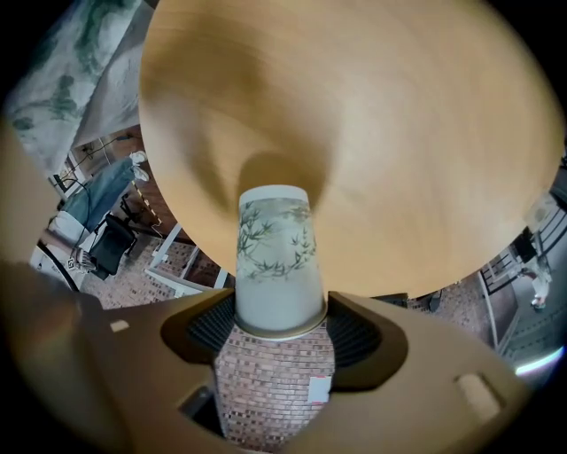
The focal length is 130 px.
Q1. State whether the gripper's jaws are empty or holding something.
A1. The jaws are holding a cup between them.

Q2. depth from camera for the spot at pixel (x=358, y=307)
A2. approx. 5.7 cm

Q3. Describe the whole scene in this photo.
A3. A gripper holds a pale paper cup with a leafy plant print, next to a light wooden surface with a rounded edge. Beyond and below it is a brick-patterned floor, with a black chair and other items in the background.

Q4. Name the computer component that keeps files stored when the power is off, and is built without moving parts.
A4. A solid-state drive (SSD)

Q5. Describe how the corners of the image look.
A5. Dark, with heavy vignetting

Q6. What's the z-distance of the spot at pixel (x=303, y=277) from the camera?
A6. approx. 7.5 cm

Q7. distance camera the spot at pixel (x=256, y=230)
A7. approx. 8.0 cm

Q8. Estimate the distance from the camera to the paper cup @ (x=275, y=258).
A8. approx. 7.4 cm

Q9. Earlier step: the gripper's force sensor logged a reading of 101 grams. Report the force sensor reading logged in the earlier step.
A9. The force sensor reading was 101 grams.

